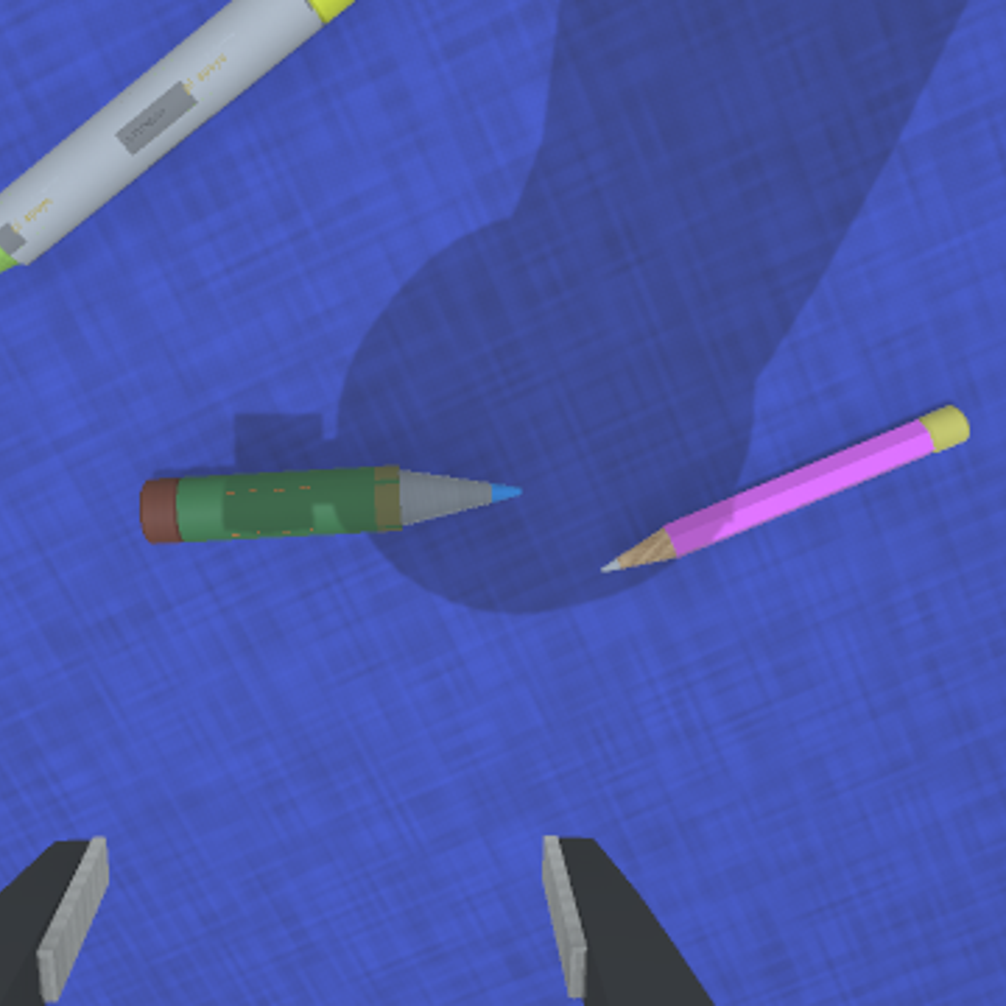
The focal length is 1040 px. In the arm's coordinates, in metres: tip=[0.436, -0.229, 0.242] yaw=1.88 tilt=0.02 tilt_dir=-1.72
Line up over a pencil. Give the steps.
Pencil: pixel (800, 487)
Going straight down, the gripper lands at: (368, 545)
Error right in the picture ≈ 0.117 m
Error up in the picture ≈ 0.019 m
Picture right, in the arm's axes = (cos(yaw), sin(yaw)) = (cos(1.88), sin(1.88)) = (-0.304, 0.953)
Picture up, in the arm's axes = (-sin(yaw), cos(yaw)) = (-0.953, -0.304)
Move = error right × picture right + error up × picture up = 0.117 × (-0.304, 0.953) + 0.019 × (-0.953, -0.304) = (-0.054, 0.106) m
New position = tip + move = (0.436, -0.229) + (-0.054, 0.106) = (0.382, -0.123) m
Distance to move = √((-0.054)² + 0.106²) = 0.119 m
Lined up before moving (within 0.02 m)? 0.119 ≥ 0.02, so no
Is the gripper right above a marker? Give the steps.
Marker: pixel (303, 504)
Going straight down, the gripper lands at: (368, 545)
Error right in the picture ≈ -0.017 m
Error up in the picture ≈ 0.017 m
Picture right, in the arm's axes = (cos(yaw), sin(yaw)) = (cos(1.88), sin(1.88)) = (-0.304, 0.953)
Picture up, in the arm's axes = (-sin(yaw), cos(yaw)) = (-0.953, -0.304)
Move = error right × picture right + error up × picture up = -0.017 × (-0.304, 0.953) + 0.017 × (-0.953, -0.304) = (-0.011, -0.021) m
New position = tip + move = (0.436, -0.229) + (-0.011, -0.021) = (0.425, -0.250) m
Distance to move = √((-0.011)² + (-0.021)²) = 0.024 m
Lined up (within 0.02 m)? 0.024 ≥ 0.02, so no
